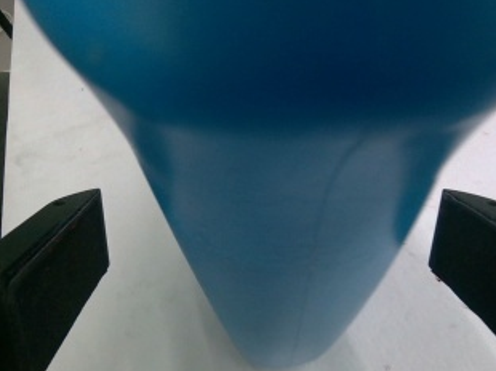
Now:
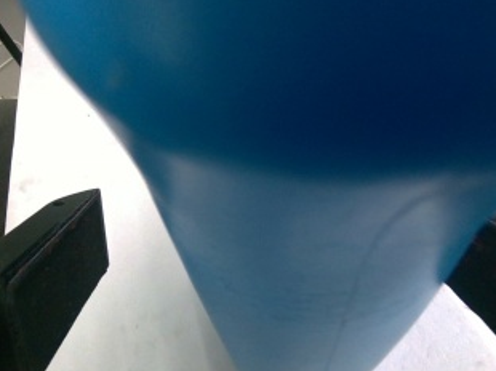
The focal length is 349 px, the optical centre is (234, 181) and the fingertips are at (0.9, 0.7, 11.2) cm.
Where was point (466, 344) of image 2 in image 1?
[442, 309]
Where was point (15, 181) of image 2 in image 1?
[10, 156]
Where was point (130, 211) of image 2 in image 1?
[122, 181]
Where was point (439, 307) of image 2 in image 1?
[417, 276]
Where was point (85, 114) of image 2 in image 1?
[78, 88]
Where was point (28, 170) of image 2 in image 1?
[23, 143]
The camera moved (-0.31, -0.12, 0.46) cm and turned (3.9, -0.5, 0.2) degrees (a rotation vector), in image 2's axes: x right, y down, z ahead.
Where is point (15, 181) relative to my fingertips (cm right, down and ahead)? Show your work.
In image 1: (10, 156)
Lens distortion: small
With the camera's turn undone = (10, 156) rotated by (-3.9, 0.5, -0.2) degrees = (15, 181)
Shift in x = 15 − 15 = 0 px, too small to triangulate
Estimated depth ≈ 22.2 cm
Right of the camera ≈ -14.1 cm
Down from the camera ≈ 0.0 cm
Offset = (right, down, depth) − fingertips = (-14.1, 0.0, 22.2) − (0.9, 0.7, 11.2) = (-15.0, -0.7, 11.0) cm
Between the fingers? no
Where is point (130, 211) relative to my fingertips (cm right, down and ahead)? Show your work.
In image 1: (122, 181)
Lens distortion: small
With the camera's turn undone = (122, 181) rotated by (-3.9, 0.5, -0.2) degrees = (125, 205)
Shift in y = 205 − 211 = -6 px, too small to triangulate
Estimated depth ≈ 20.0 cm
Right of the camera = (x − centre x) × depth ÷ focal length = (130 − 234) × 20.0 ÷ 349 = -6.0 cm
Down from the camera = (y − centre y) × depth ÷ focal length = (211 − 181) × 20.0 ÷ 349 = 1.7 cm
Offset = (right, down, depth) − fingertips = (-6.0, 1.7, 20.0) − (0.9, 0.7, 11.2) = (-6.9, 1.0, 8.8) cm
Between the fingers? no
